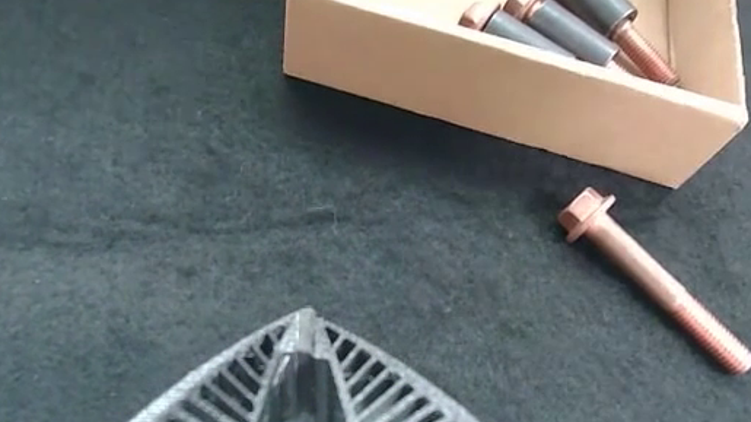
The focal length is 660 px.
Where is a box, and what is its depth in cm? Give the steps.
Pixel: (497, 83)
Edges: (285, 37), (738, 37)
Apparent span = 738 − 285 = 453 px
Physical span ≈ 14.7 cm
Depth = focal length × physical span / apparent span = 660 × 14.7 / 453 = 21.4 cm
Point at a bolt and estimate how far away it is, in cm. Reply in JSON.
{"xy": [661, 288], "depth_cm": 20.2}
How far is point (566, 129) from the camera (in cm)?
20.9
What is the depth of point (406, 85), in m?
0.204
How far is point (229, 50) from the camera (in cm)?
22.6
